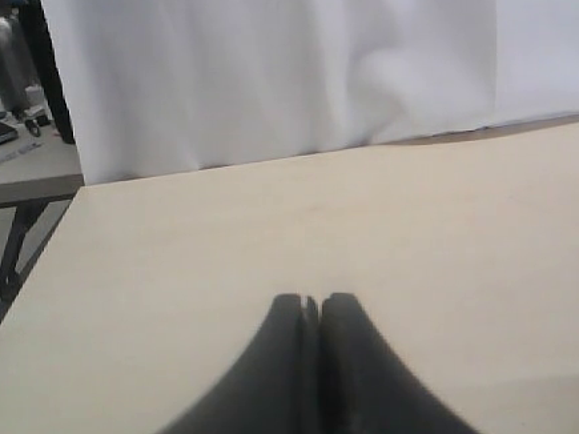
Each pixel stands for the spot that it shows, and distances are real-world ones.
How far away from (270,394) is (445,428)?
0.84 inches

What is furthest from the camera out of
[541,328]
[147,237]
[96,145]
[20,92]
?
[20,92]

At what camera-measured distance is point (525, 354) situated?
389 millimetres

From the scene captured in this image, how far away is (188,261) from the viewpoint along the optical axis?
1.802ft

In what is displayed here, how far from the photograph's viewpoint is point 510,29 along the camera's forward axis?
0.619 m

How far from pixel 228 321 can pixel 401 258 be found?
0.139m

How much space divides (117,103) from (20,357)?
0.965 ft

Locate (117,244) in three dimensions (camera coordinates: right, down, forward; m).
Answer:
(-0.152, 0.024, 0.595)

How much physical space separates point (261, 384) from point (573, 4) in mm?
638

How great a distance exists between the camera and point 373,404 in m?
0.079

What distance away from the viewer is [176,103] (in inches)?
26.43

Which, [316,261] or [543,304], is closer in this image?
[543,304]

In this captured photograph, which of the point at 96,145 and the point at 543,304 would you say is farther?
the point at 96,145

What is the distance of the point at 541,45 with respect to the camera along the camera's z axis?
0.627 m

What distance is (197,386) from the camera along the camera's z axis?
0.415 metres

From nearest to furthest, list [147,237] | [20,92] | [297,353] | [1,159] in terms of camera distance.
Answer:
[297,353] → [147,237] → [1,159] → [20,92]

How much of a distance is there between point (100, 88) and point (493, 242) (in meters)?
0.414

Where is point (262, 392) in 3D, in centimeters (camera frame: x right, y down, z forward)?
(-0.3, 2.2, 8.2)

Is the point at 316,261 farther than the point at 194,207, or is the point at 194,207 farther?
the point at 194,207

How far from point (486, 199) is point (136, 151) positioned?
14.40 inches

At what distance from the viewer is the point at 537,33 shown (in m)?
0.622

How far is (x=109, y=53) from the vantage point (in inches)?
25.60

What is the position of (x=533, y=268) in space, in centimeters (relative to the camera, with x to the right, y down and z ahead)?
(17.4, 3.7, 46.2)
